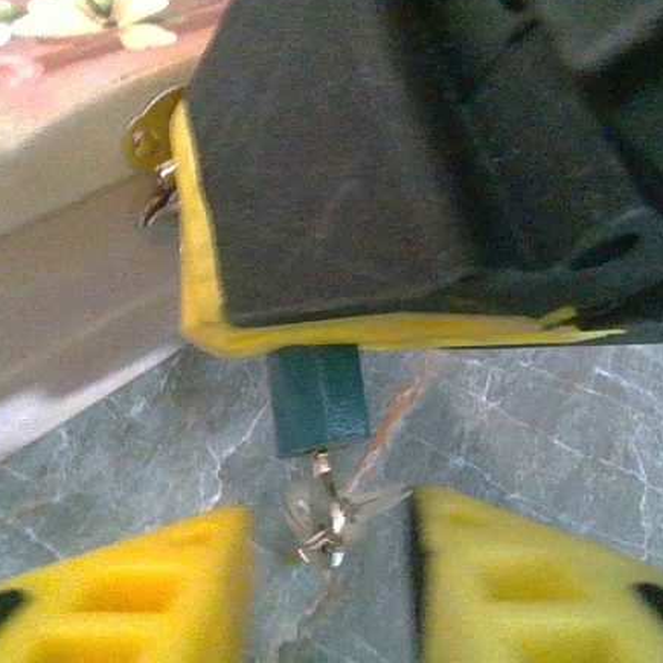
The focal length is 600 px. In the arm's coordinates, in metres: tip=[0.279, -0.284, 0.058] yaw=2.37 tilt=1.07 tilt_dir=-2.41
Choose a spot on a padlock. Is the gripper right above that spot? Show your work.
Padlock: pixel (319, 404)
Going straight down, the gripper lands at: (306, 576)
Offset right in the image ≈ -0.003 m
Offset up in the image ≈ 0.009 m
Image right, in the arm's axes = (cos(yaw), sin(yaw)) = (cos(2.37), sin(2.37)) = (-0.717, 0.697)
Image up, in the arm's axes = (-sin(yaw), cos(yaw)) = (-0.697, -0.717)
Move = offset right × image right + offset up × image up = -0.003 × (-0.717, 0.697) + 0.009 × (-0.697, -0.717) = (-0.004, -0.009) m
Target = tip + move = (0.279, -0.284) + (-0.004, -0.009) = (0.275, -0.293) m
Distance to move = √((-0.004)² + (-0.009)²) = 0.010 m
Lined up (within 0.02 m)? 0.010 < 0.02, so yes
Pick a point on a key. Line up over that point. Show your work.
Key: pixel (322, 499)
Going straight down, the gripper lands at: (306, 576)
Offset right in the image ≈ 0.004 m
Offset up in the image ≈ 0.016 m
Image right, in the arm's axes = (cos(yaw), sin(yaw)) = (cos(2.37), sin(2.37)) = (-0.717, 0.697)
Image up, in the arm's axes = (-sin(yaw), cos(yaw)) = (-0.697, -0.717)
Move = offset right × image right + offset up × image up = 0.004 × (-0.717, 0.697) + 0.016 × (-0.697, -0.717) = (-0.014, -0.009) m
Target = tip + move = (0.279, -0.284) + (-0.014, -0.009) = (0.265, -0.293) m
Distance to move = √((-0.014)² + (-0.009)²) = 0.017 m
Lined up before moving (within 0.02 m)? 0.017 < 0.02, so yes
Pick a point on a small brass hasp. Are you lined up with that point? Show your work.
Small brass hasp: pixel (154, 137)
Going straight down, the gripper lands at: (306, 576)
Offset right in the image ≈ -0.031 m
Offset up in the image ≈ 0.055 m
Image right, in the arm's axes = (cos(yaw), sin(yaw)) = (cos(2.37), sin(2.37)) = (-0.717, 0.697)
Image up, in the arm's axes = (-sin(yaw), cos(yaw)) = (-0.697, -0.717)
Move = offset right × image right + offset up × image up = -0.031 × (-0.717, 0.697) + 0.055 × (-0.697, -0.717) = (-0.016, -0.061) m
Target = tip + move = (0.279, -0.284) + (-0.016, -0.061) = (0.263, -0.345) m
Distance to move = √((-0.016)² + (-0.061)²) = 0.063 m
Lined up (within 0.02 m)? 0.063 ≥ 0.02, so no
